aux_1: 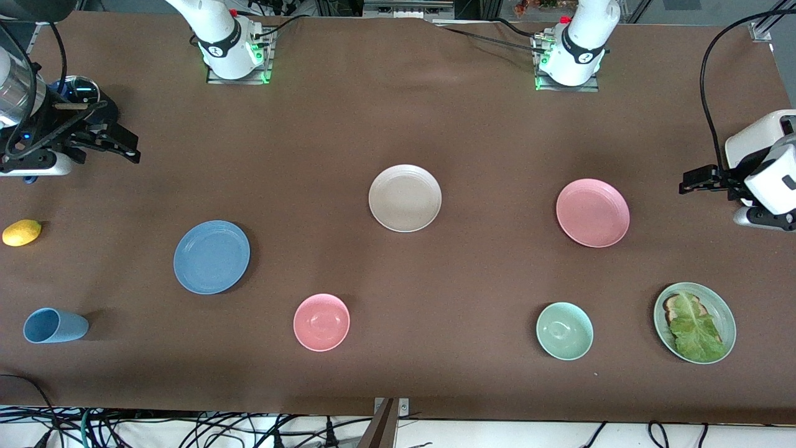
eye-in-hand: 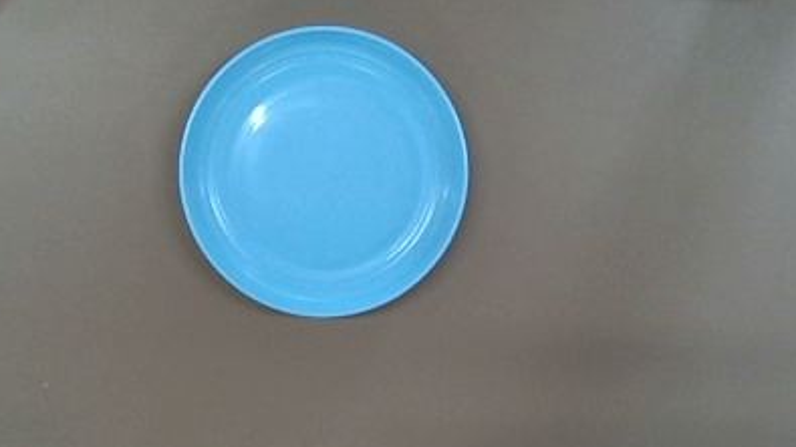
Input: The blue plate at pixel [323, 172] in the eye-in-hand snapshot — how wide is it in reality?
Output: Close to 20.1 cm.
